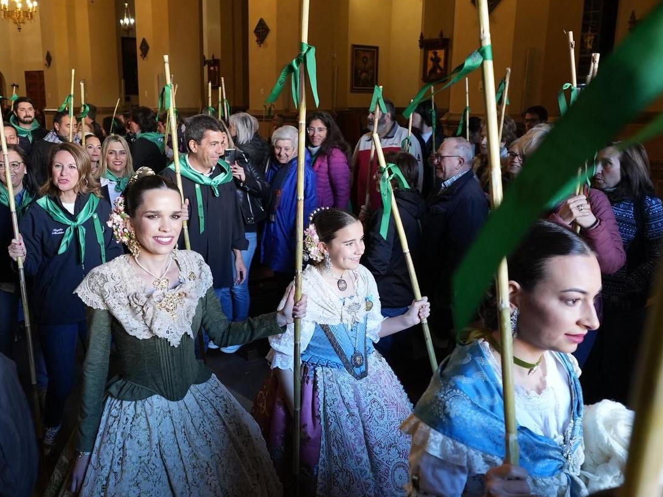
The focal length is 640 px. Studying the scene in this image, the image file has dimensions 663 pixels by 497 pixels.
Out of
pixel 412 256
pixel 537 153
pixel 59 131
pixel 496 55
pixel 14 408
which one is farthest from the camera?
pixel 496 55

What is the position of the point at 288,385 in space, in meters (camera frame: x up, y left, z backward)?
(-0.59, 0.19, -2.71)

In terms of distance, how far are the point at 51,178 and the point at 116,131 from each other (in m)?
4.64

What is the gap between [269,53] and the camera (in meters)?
10.2

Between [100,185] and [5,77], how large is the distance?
19.6 m

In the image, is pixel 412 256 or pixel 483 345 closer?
pixel 483 345

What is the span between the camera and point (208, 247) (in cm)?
422

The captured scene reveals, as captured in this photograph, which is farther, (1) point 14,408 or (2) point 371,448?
(2) point 371,448

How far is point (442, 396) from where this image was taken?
144cm

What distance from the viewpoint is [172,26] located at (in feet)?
37.5

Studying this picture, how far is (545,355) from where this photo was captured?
1.67 meters

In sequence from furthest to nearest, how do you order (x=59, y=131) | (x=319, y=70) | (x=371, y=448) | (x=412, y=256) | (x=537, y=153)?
1. (x=319, y=70)
2. (x=59, y=131)
3. (x=412, y=256)
4. (x=371, y=448)
5. (x=537, y=153)

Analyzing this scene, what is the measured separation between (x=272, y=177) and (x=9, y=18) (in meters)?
14.4

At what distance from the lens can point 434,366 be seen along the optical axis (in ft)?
6.92

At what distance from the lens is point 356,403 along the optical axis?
8.83 feet

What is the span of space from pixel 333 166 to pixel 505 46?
382 cm

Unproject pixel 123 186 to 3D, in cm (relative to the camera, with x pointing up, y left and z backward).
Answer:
(48, 162, -480)

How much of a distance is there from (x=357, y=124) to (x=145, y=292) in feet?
37.2

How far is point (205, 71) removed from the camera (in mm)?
12857

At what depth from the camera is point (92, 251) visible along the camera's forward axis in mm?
3385

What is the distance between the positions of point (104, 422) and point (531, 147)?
2451mm

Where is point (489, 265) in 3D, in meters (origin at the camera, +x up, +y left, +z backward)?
(-0.01, -0.12, -0.52)
